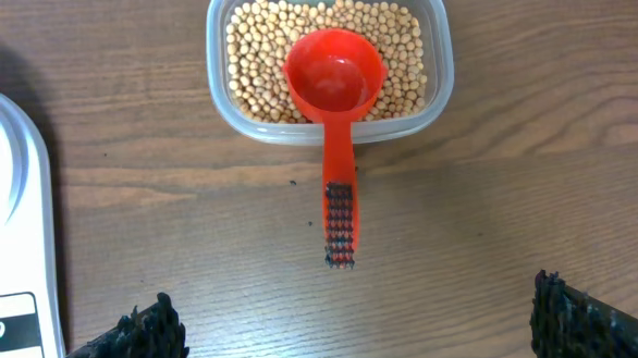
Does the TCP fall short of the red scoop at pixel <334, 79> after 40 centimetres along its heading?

nope

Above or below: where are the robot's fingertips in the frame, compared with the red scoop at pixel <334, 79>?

below

